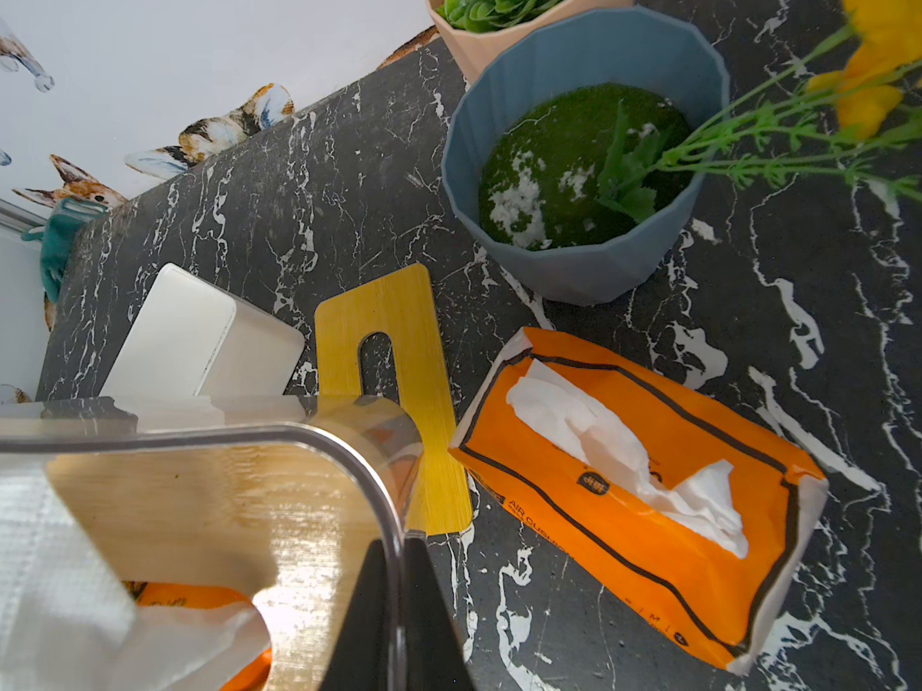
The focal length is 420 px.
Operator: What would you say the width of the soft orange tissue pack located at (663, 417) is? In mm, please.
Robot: Approx. 102 mm.
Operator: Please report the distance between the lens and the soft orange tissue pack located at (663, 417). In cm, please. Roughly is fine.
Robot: Approx. 21 cm.
